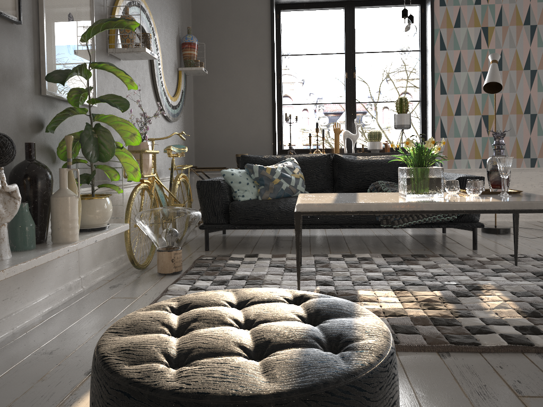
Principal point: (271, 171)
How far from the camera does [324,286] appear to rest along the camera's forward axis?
105 inches

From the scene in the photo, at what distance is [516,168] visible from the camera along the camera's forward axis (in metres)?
5.22

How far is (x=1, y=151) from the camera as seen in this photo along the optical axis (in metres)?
1.74

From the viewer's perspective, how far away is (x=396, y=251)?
3695mm

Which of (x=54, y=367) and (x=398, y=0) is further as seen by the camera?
(x=398, y=0)

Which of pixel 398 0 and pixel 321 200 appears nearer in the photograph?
pixel 321 200

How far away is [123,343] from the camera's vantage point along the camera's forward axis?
1.05 meters

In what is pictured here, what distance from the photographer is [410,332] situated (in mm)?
1948

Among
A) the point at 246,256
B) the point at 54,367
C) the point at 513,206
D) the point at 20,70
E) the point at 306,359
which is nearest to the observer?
the point at 306,359

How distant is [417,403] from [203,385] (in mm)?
861

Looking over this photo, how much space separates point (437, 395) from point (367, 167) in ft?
9.48

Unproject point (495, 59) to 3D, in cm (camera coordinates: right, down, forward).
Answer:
(209, -105, 439)

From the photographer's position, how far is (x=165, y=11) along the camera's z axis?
4494 millimetres

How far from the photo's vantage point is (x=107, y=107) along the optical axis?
125 inches

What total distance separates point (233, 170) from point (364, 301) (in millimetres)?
1961

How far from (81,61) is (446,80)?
4.00 meters

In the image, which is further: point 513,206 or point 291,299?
point 513,206

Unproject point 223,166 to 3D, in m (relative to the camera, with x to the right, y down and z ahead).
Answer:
(-0.56, -0.06, 5.50)

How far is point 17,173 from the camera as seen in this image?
202 centimetres

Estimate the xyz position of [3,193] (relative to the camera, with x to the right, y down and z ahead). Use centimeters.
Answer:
(-101, 8, 177)

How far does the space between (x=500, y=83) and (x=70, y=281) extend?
3.80m

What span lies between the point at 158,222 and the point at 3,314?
1.03 meters

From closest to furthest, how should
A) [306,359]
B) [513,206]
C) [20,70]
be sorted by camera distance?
[306,359] → [20,70] → [513,206]
